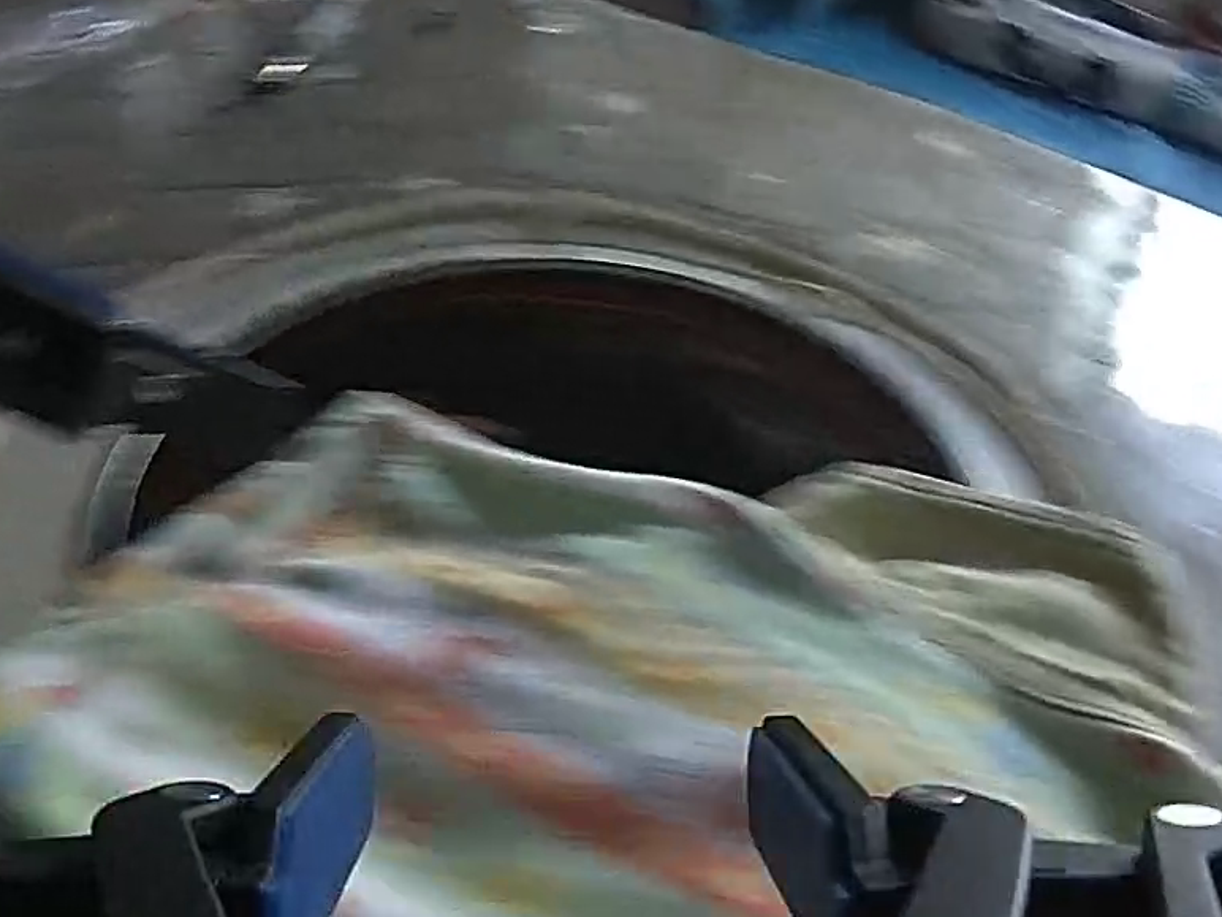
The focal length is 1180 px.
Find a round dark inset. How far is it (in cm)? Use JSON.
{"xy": [616, 369], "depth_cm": 35.2}
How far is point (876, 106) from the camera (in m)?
0.53
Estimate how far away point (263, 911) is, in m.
0.09
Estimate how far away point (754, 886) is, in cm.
18.9
